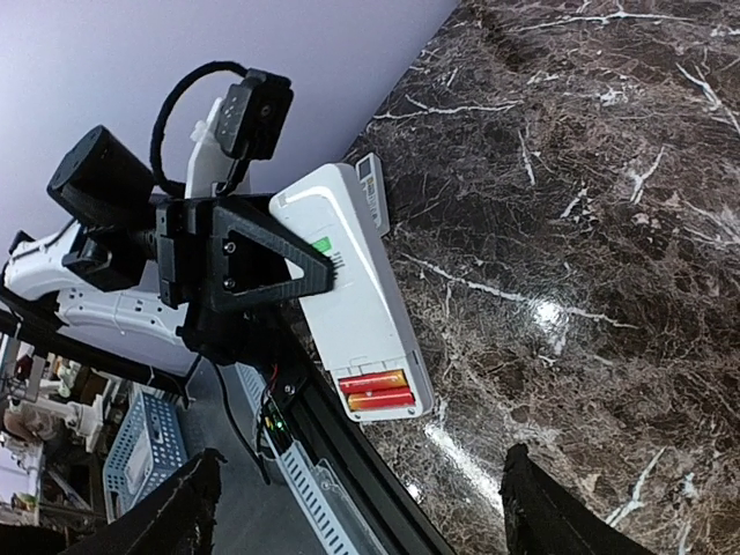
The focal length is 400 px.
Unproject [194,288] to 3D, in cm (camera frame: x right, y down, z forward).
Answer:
(-10.0, 0.6, 22.7)

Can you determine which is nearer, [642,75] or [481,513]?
[481,513]

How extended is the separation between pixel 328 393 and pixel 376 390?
279 mm

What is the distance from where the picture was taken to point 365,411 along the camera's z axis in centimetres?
20.8

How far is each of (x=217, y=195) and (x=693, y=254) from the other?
0.361 m

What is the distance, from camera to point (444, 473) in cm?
32.4

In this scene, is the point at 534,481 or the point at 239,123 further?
the point at 239,123

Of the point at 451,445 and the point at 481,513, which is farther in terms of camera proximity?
the point at 451,445

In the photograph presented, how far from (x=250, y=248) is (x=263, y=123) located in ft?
0.244

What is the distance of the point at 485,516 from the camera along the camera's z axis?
0.921ft

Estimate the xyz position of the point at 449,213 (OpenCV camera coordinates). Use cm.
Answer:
(10.5, -7.5, 44.7)

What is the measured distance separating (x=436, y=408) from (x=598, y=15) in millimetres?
540

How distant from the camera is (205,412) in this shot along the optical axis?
2.122ft

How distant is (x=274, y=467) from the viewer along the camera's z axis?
0.472 m

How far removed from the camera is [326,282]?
0.652 feet

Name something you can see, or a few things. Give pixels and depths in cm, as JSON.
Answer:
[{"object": "remote", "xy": [357, 296], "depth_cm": 19.5}]

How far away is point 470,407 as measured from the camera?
0.336m

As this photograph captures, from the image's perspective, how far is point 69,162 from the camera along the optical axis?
0.726 ft
